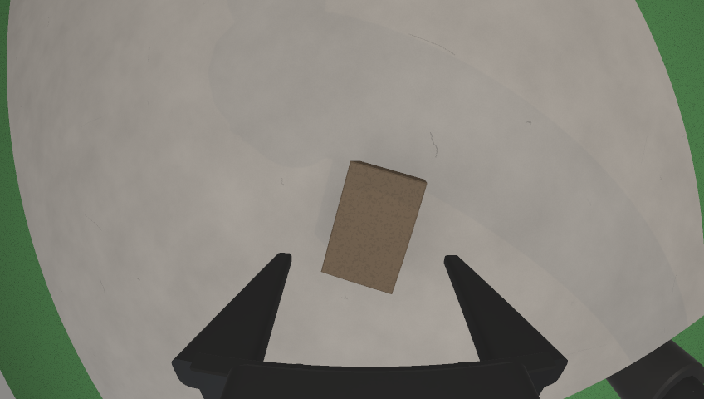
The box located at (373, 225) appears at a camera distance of 19.5 cm.
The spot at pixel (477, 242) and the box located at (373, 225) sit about 8.1 cm from each other.
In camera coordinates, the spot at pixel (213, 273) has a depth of 26.2 cm.
